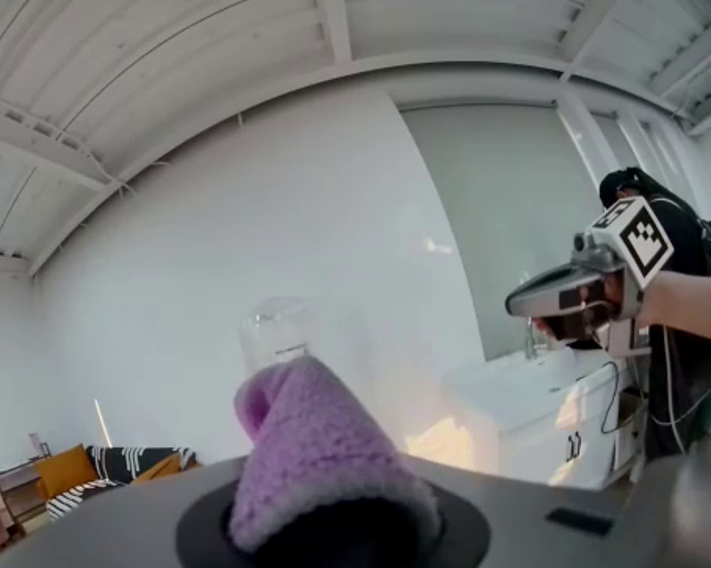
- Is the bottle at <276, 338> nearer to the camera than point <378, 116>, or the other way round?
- The bottle at <276, 338>.
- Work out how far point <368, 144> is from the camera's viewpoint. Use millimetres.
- 1337 mm.
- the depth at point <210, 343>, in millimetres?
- 1194 mm.
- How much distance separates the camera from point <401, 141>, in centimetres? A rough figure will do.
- 133 cm.
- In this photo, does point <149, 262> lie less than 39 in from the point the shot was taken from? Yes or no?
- No.
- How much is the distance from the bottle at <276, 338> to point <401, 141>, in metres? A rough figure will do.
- 1.30 m.
